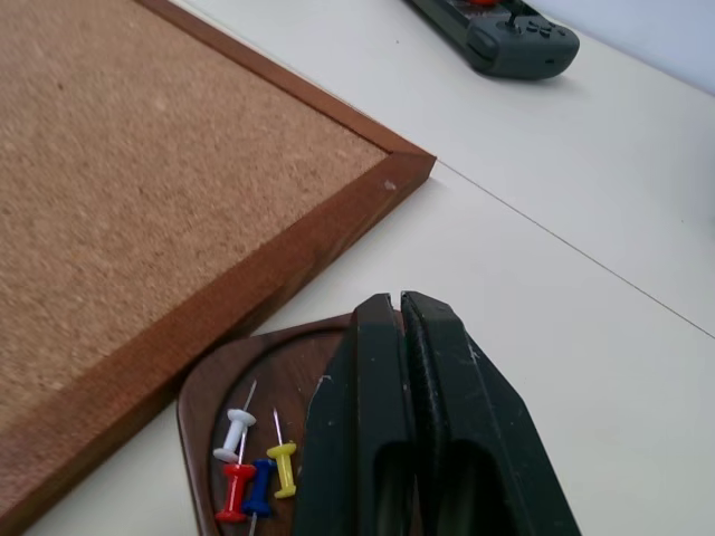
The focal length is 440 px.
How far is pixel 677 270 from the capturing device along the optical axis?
0.824 ft

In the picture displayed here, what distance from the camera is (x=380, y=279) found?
18.7 cm

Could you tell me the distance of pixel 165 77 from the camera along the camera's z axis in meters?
0.224

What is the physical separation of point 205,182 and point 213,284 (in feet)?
0.179

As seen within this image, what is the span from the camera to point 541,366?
0.179 meters

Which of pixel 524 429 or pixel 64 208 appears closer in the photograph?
pixel 524 429

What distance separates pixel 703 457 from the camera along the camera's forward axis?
6.62 inches

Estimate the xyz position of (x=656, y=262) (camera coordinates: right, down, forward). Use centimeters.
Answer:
(17.8, -0.4, 25.1)

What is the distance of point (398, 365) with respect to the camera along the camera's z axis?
0.069 metres

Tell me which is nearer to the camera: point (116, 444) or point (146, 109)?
point (116, 444)

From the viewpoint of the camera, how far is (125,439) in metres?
0.118

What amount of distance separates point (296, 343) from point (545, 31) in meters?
0.343

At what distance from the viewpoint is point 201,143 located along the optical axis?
0.195m

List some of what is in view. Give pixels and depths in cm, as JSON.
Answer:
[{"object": "tray", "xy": [197, 400], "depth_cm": 12.0}]

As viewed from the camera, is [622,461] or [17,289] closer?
[17,289]

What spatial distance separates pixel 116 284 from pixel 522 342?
0.157 metres

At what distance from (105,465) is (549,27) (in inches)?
16.35

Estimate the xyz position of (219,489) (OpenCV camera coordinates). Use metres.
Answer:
(-0.032, 0.055, 0.107)
